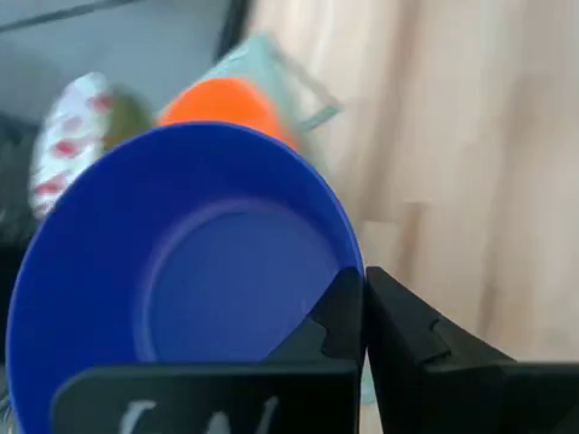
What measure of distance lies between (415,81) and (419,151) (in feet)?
0.278

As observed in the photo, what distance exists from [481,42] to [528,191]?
6.73 inches

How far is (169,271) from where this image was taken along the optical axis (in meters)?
0.167

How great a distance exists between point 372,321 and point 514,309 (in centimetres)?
31.3

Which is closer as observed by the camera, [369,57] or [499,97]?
[499,97]

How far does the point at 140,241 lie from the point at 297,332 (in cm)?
11.3

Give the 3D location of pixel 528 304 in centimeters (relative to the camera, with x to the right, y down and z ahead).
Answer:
(21.2, 7.8, 32.5)

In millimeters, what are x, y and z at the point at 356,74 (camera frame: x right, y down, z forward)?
(82, -175, 474)

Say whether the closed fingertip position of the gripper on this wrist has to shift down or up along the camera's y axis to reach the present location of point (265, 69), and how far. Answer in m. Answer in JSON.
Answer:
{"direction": "up", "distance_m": 0.151}

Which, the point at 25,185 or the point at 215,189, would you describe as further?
the point at 25,185

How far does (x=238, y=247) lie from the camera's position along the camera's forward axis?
15.9 centimetres

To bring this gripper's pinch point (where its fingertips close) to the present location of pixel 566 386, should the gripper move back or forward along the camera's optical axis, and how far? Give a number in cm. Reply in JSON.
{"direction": "back", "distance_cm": 7.5}

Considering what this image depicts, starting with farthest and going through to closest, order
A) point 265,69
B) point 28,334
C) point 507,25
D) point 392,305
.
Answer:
point 507,25 → point 265,69 → point 28,334 → point 392,305

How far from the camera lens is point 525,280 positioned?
33.0 centimetres

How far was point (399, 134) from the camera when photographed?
16.77 inches

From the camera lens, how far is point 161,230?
16.5cm

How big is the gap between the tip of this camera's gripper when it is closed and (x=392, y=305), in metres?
0.028

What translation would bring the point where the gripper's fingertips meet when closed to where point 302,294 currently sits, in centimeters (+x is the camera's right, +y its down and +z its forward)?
(-1.6, 0.9, 3.9)

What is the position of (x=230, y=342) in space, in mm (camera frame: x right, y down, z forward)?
(-22, 49, 153)

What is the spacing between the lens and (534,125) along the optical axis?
1.152 ft

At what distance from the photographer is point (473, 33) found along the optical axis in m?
0.403

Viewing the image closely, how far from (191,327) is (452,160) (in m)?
0.324

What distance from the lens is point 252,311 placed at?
0.500 ft

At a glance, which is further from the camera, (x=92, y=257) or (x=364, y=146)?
(x=364, y=146)

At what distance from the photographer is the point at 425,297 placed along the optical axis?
0.375 m

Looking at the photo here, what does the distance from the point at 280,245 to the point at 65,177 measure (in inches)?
11.40

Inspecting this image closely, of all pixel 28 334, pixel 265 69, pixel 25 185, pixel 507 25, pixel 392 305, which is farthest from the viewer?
pixel 25 185
